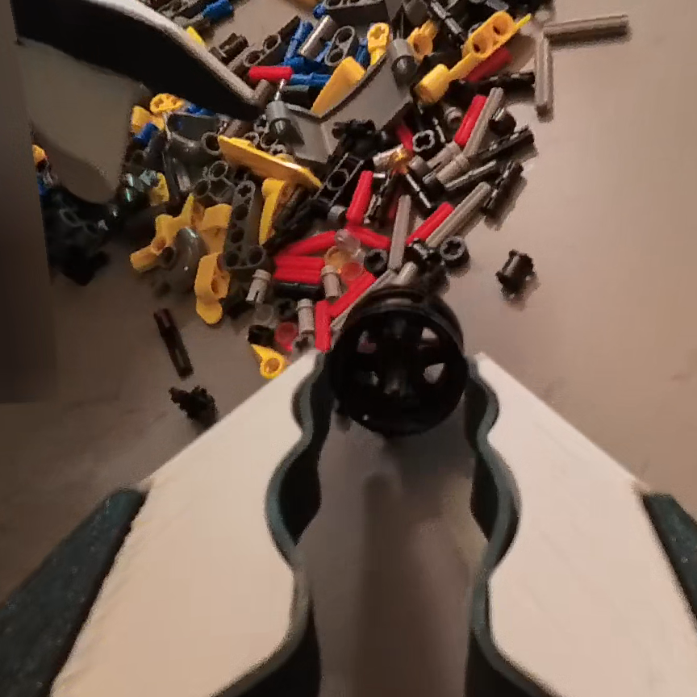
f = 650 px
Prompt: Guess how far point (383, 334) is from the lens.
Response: 14 cm

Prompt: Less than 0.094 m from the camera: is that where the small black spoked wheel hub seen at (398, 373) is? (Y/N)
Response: N

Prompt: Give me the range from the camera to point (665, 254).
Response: 16 cm

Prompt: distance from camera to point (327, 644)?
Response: 15 cm

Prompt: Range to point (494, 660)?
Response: 7 cm

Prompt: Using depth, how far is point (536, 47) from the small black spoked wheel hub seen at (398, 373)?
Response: 11 cm

